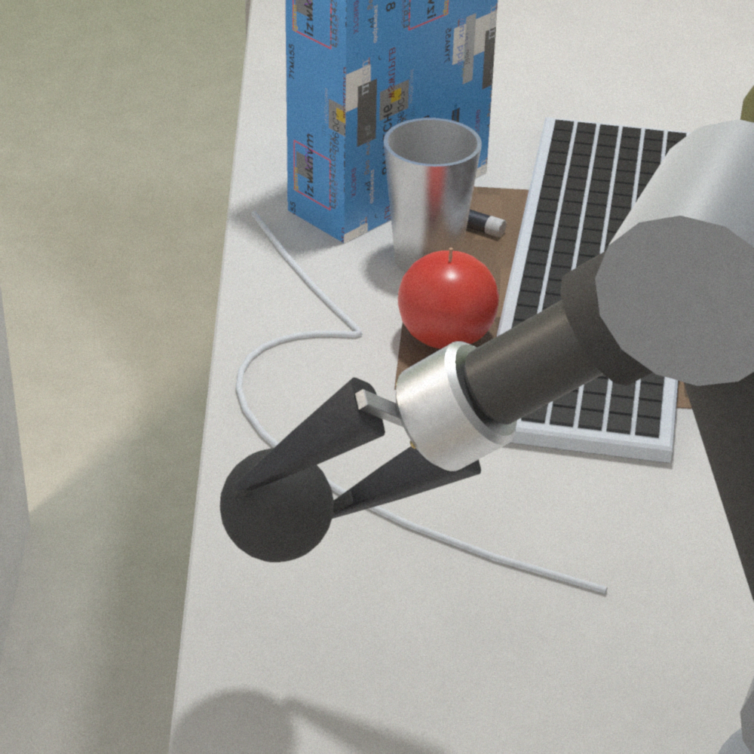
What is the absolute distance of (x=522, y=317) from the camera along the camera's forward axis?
4.310ft

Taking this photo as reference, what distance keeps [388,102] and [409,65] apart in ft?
0.11

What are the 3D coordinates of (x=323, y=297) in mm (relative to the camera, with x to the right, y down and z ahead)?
(-40, -59, 1352)

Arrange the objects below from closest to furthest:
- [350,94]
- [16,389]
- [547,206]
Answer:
1. [350,94]
2. [547,206]
3. [16,389]

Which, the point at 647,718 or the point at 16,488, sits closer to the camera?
the point at 647,718

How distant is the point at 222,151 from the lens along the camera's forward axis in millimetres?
3052

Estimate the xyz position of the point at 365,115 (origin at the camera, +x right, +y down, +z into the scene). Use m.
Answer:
(-0.009, -0.196, 1.366)

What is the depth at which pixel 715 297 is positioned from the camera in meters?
0.76

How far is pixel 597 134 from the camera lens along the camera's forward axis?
153.6 cm

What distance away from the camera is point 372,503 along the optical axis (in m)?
1.00

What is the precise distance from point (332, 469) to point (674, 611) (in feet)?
0.80

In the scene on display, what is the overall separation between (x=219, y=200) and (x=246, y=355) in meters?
1.66

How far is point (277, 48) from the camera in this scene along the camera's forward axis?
1.68m

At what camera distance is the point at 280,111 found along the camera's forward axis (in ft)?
5.21

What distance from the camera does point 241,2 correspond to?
3509 millimetres

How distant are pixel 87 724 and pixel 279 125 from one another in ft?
2.61

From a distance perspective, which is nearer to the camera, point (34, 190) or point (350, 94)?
point (350, 94)

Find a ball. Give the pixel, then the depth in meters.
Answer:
(277, 513), 0.968 meters
